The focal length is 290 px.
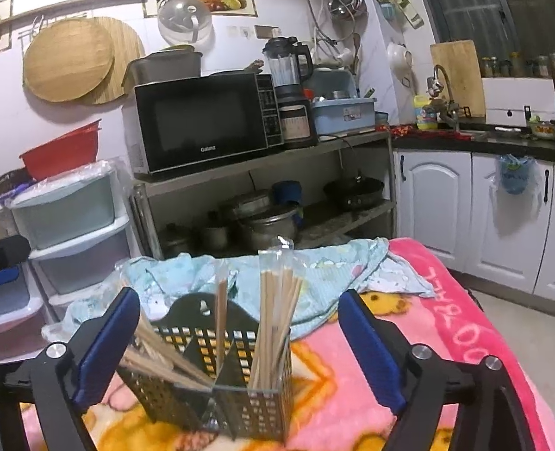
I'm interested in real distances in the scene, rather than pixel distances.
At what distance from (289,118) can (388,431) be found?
96.8 cm

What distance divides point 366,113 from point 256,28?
698mm

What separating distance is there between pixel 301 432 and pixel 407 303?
0.918 ft

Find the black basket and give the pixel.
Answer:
(214, 382)

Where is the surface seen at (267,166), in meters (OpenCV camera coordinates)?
(-0.047, -0.283, 1.362)

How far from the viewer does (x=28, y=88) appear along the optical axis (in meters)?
0.651

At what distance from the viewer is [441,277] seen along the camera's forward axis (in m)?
0.482

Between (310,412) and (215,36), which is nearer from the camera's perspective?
(310,412)

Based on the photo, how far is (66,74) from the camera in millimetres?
724

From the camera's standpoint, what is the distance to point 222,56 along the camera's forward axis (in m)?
1.128

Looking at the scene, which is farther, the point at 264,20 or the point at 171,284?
the point at 264,20

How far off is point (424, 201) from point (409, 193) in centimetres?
9.1

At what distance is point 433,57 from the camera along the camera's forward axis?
1.356 m

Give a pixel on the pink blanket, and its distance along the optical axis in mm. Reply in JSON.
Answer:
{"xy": [450, 345], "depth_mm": 329}

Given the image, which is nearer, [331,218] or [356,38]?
[331,218]

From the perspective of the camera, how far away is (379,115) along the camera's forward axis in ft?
4.416

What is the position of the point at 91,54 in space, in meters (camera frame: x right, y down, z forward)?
(-0.682, -0.658, 0.764)

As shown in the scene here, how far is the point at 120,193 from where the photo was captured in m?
0.742

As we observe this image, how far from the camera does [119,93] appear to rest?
0.886 m
